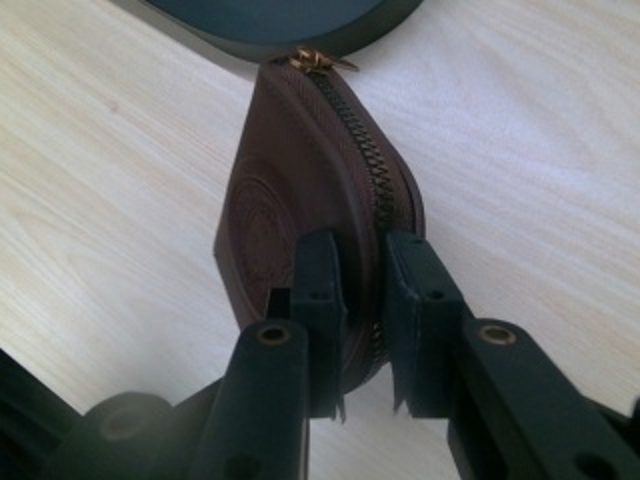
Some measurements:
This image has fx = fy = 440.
what depth is the brown zip pouch located at column 297, row 189 at
0.134 meters

Which object lies further away from the lens, pixel column 567, row 257 or pixel column 11, row 105?
pixel column 11, row 105

Compute the depth of pixel column 417, row 45 in camera coordinates.
0.185 meters

How far do you reckon pixel column 105, row 35 is from pixel column 83, row 281?
0.126 meters

